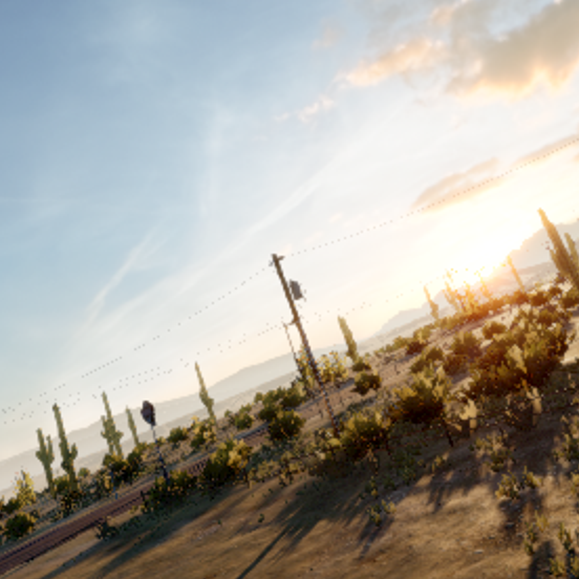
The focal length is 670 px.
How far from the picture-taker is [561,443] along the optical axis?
17.7m

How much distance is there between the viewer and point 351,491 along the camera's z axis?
71.2 ft

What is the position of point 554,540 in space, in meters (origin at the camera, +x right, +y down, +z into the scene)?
(4.42, 4.02, 12.01)

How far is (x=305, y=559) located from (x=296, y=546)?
132 cm

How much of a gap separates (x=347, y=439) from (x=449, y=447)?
4.45 meters

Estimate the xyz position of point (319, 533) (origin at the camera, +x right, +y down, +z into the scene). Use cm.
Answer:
(79, 595, 1831)

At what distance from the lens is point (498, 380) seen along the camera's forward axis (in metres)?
27.0

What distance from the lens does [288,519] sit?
69.9 feet

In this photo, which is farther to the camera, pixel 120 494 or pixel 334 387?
pixel 334 387

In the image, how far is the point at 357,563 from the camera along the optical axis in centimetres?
1500

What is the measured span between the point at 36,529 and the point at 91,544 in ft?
58.3

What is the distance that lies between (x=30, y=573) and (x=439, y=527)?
2062cm

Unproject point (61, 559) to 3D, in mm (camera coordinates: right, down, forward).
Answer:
(-9298, 10667, 30029)

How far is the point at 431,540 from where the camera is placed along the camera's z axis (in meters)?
14.5

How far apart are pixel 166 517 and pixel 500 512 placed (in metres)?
19.3

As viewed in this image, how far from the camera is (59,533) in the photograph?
38.6 metres

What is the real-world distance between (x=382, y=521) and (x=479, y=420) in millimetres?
7752

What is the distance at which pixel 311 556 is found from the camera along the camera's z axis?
16.7 m

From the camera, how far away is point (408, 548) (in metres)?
14.5
